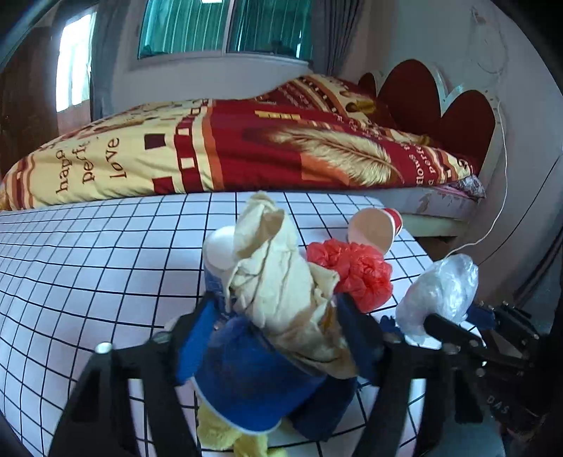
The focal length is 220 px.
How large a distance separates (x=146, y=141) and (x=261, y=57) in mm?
1627

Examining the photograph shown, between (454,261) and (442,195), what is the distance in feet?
2.038

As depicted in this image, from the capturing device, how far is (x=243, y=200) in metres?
0.368

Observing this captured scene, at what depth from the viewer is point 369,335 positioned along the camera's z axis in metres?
0.073

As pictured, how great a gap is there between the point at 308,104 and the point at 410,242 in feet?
3.755

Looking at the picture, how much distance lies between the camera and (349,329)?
86mm

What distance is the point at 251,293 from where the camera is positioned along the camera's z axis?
93mm

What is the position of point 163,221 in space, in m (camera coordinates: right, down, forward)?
(-0.172, -0.029, 0.303)

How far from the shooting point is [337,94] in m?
1.035

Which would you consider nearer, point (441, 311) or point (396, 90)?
point (441, 311)

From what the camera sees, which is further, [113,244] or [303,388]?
[113,244]

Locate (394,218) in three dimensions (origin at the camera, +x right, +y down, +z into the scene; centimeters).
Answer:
(16.9, -3.0, 26.8)

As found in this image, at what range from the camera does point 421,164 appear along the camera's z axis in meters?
0.485

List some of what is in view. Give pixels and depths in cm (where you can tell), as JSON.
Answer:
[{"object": "grid-patterned table", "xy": [88, 264]}, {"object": "blue cup", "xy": [246, 379], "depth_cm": 9.0}, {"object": "crumpled beige paper wad", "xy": [274, 274], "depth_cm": 9.7}]

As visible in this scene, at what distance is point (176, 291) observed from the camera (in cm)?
21.2

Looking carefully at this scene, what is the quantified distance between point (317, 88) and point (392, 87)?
547 millimetres

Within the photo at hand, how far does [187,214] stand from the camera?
320 millimetres

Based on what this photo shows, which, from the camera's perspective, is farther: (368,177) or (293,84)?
(293,84)
